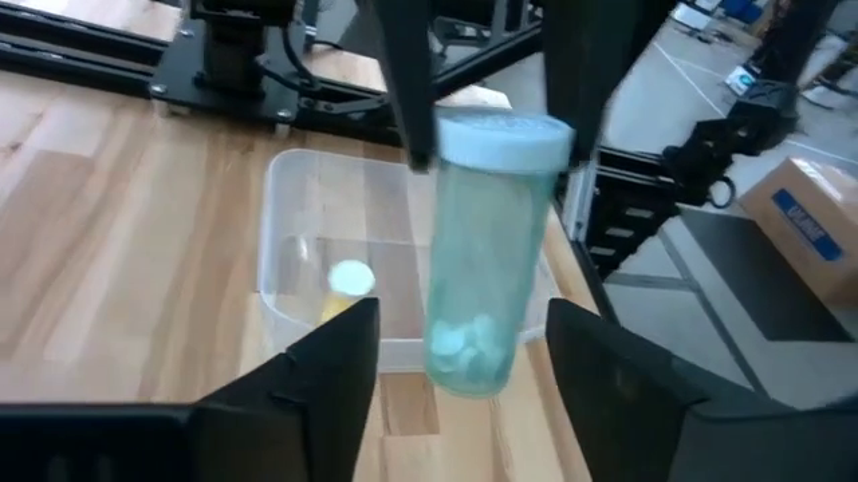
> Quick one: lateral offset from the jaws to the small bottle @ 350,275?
Left: 60 mm
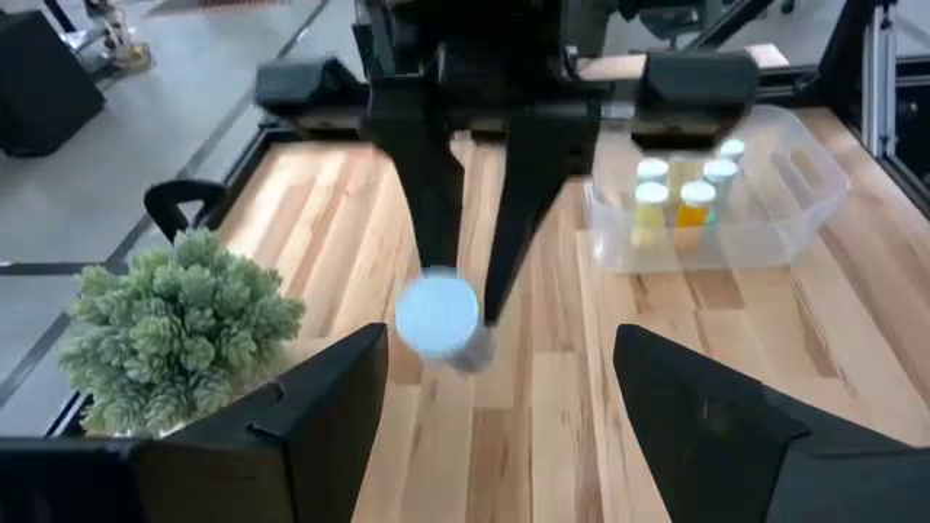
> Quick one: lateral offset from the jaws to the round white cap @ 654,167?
Right: 154 mm
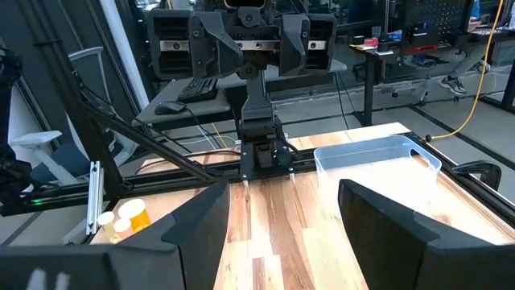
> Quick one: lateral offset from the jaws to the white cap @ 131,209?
Left: 249 mm
